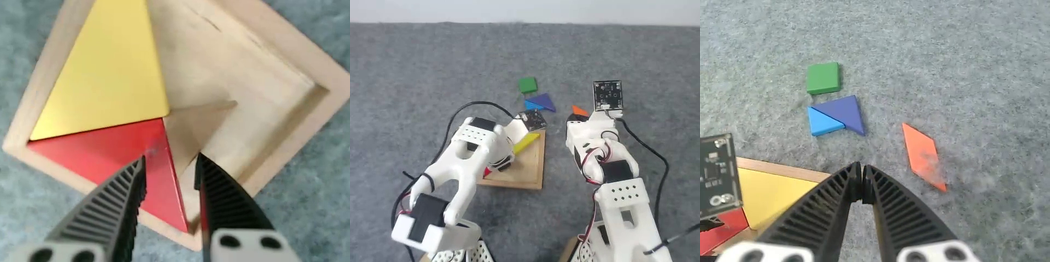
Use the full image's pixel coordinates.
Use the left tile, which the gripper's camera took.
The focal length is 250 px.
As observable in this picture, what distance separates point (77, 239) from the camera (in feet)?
0.253

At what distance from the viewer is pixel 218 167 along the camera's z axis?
4.32 inches

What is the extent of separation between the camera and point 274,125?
120 millimetres

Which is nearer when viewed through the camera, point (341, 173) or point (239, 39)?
point (239, 39)

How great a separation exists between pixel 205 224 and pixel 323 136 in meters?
0.080

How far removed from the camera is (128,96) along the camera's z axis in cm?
10.9

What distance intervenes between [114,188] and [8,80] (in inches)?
2.80

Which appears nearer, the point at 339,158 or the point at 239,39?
the point at 239,39

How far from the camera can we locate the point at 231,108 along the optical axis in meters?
0.116

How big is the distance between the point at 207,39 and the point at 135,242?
12.6 centimetres

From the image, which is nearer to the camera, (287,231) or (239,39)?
(239,39)

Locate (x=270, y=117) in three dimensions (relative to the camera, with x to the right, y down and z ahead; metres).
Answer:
(0.046, -0.007, 0.118)

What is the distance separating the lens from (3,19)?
0.103 metres

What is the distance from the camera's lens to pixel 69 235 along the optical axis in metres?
0.079

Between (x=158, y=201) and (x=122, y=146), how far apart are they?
3.7 centimetres

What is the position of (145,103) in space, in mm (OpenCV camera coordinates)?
(-13, -13, 110)

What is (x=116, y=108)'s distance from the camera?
112 mm
